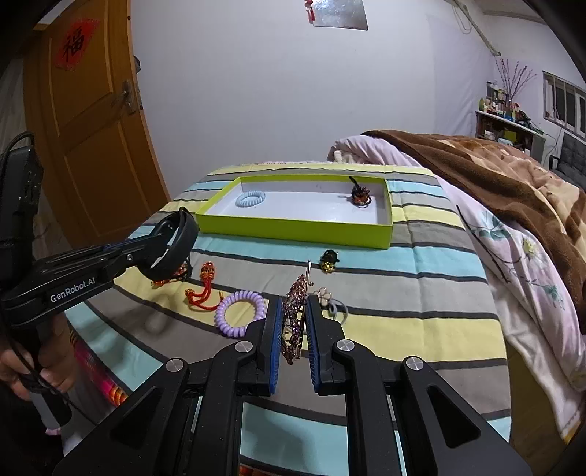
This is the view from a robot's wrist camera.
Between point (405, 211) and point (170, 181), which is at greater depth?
Point (170, 181).
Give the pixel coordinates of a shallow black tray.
The camera can't see the shallow black tray from here.
